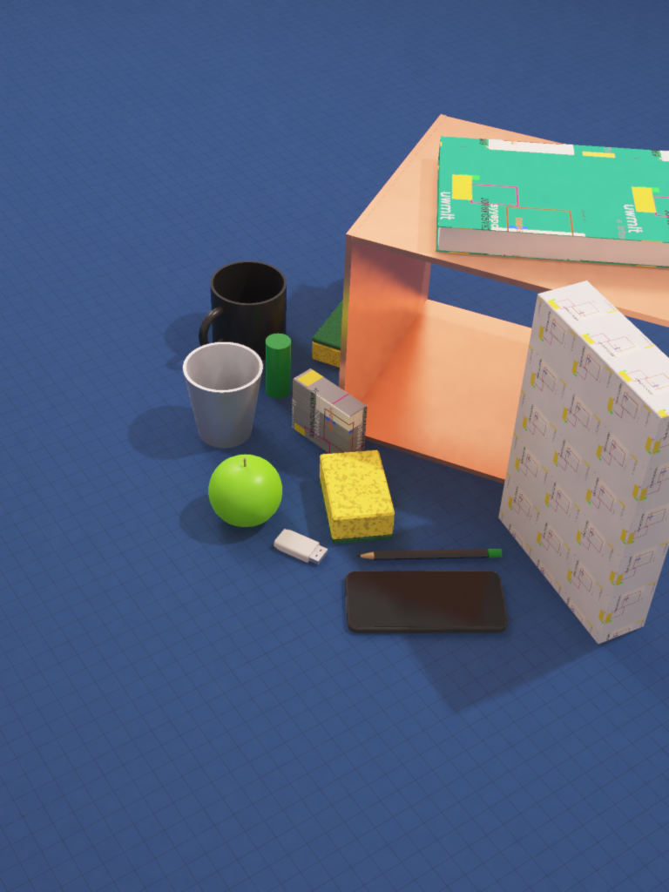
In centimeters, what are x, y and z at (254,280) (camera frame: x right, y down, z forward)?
(-9.3, -19.4, 148.0)

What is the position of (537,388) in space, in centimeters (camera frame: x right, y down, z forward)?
(18.3, -5.2, 114.2)

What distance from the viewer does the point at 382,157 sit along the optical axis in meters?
1.811

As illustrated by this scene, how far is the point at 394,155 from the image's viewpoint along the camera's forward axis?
1.816 m

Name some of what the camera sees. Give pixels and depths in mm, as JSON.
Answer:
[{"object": "cylinder", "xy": [278, 366], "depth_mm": 1380}, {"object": "plug", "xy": [300, 546], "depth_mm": 1233}]

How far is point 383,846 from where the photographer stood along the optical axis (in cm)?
101.0

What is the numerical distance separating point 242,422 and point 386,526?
19.9 centimetres

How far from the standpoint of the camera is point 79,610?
3.864ft

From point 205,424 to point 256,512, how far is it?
0.146 metres

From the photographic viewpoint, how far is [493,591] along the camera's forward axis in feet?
3.944

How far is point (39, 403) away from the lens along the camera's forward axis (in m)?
1.391

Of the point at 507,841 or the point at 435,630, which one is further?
the point at 435,630

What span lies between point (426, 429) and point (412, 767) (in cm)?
42.4

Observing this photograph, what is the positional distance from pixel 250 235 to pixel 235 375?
1.162 ft

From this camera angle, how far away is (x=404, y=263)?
1.403 meters

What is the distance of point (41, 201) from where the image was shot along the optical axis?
169.3cm

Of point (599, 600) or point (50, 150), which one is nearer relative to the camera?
point (599, 600)

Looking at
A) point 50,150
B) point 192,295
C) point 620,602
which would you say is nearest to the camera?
point 620,602
